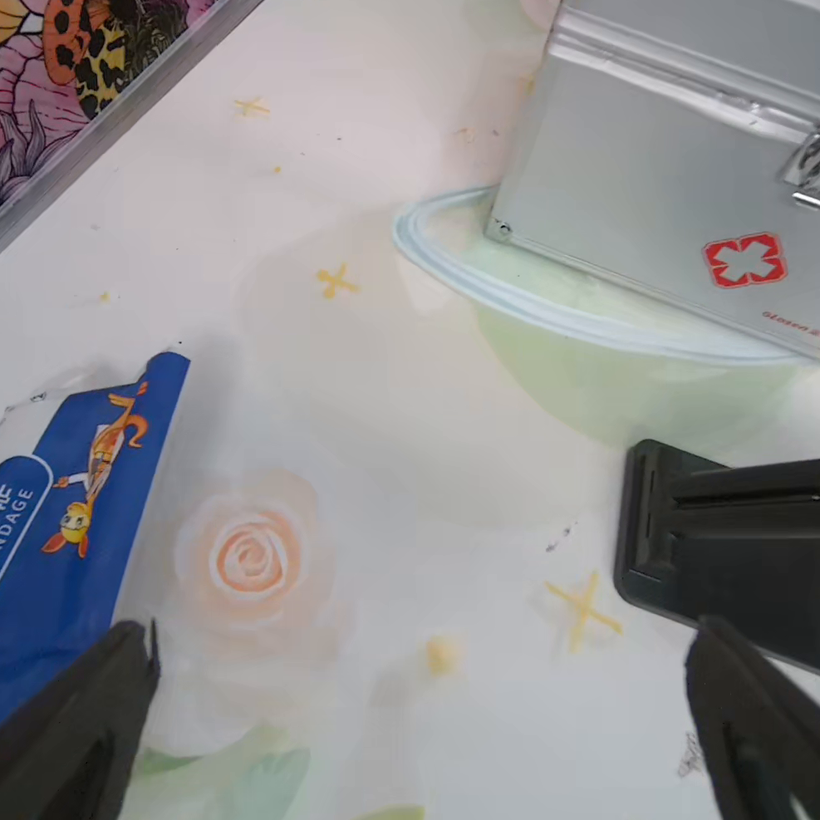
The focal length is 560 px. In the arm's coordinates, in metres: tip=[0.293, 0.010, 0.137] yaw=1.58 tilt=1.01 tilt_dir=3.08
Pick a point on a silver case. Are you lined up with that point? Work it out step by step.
Silver case: pixel (744, 10)
Going straight down, the gripper lands at: (384, 676)
Error right in the image ≈ 0.113 m
Error up in the image ≈ 0.187 m
Image right, in the arm's axes = (cos(yaw), sin(yaw)) = (cos(1.58), sin(1.58)) = (-0.009, 1.000)
Image up, in the arm's axes = (-sin(yaw), cos(yaw)) = (-1.000, -0.009)
Move = error right * image right + error up * image up = 0.113 * (-0.009, 1.000) + 0.187 * (-1.000, -0.009) = (-0.188, 0.111) m
Target = tip + move = (0.293, 0.010) + (-0.188, 0.111) = (0.105, 0.121) m
Distance to move = sqrt((-0.188)^2 + 0.111^2) = 0.218 m
Lined up (within 0.02 m)? 0.218 >= 0.02, so no
